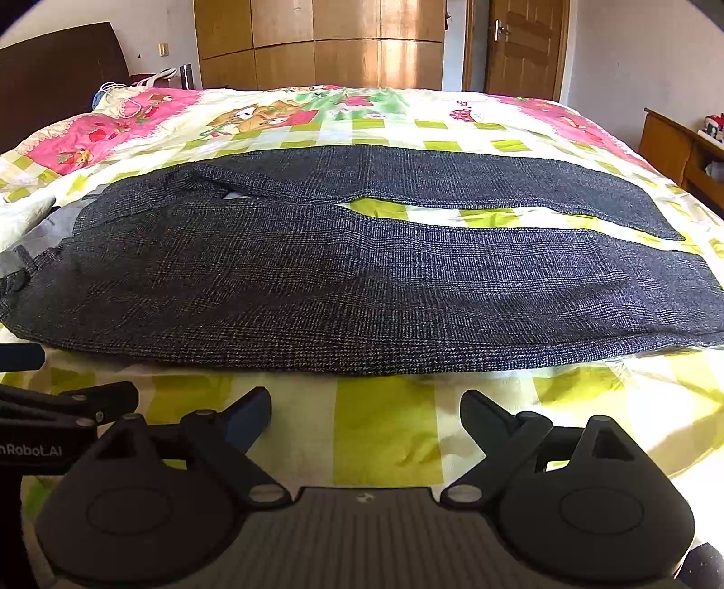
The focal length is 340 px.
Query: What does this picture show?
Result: A robot gripper is in front of a bed with a colorful sheet, on which a pair of dark trousers is laid out in a bedroom.
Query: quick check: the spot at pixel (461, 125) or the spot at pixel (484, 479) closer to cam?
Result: the spot at pixel (484, 479)
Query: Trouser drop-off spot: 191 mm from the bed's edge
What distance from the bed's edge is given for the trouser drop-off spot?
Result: 191 mm
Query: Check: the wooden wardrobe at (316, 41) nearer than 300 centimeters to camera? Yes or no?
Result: yes
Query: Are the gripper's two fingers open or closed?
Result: The gripper's fingers are open.
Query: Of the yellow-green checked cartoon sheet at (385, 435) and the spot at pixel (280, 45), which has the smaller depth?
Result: the yellow-green checked cartoon sheet at (385, 435)
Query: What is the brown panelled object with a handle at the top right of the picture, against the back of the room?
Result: It is a wooden door.
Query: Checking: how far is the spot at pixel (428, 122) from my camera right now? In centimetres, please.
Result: about 54.4 centimeters
